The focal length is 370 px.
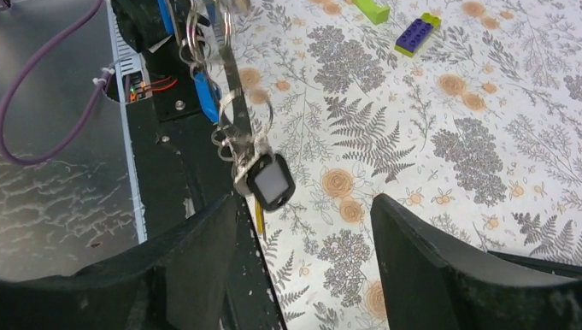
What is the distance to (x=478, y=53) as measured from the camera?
1.848 feet

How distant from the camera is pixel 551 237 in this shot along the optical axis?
1.386ft

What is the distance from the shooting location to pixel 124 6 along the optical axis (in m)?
0.428

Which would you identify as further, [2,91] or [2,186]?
[2,91]

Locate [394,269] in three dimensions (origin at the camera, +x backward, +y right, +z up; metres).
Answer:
(-0.112, 0.031, -0.032)

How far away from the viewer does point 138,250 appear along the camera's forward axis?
0.302ft

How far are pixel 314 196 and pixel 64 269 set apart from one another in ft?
0.978

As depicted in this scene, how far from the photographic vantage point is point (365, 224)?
441 millimetres

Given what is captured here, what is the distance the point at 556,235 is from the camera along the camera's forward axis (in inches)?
16.65

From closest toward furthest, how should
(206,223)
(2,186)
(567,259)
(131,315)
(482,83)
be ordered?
(131,315) < (206,223) < (567,259) < (2,186) < (482,83)

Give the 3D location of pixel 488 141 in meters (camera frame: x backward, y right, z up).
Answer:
(-0.487, 0.267, 0.032)

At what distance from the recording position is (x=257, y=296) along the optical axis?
0.407 metres

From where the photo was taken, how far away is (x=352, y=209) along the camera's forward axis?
0.450 meters

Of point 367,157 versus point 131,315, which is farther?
point 367,157

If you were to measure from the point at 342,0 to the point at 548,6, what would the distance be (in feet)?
1.173

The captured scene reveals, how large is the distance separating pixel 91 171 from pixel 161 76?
16.5cm

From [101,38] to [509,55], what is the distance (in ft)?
2.150

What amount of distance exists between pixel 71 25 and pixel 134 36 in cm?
26.1

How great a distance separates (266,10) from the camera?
62.6 centimetres

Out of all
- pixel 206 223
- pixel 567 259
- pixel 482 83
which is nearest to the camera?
pixel 206 223

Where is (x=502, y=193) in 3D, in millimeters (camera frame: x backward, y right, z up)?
(-451, 264, -36)

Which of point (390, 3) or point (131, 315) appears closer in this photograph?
point (131, 315)

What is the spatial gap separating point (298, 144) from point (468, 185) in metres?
0.224
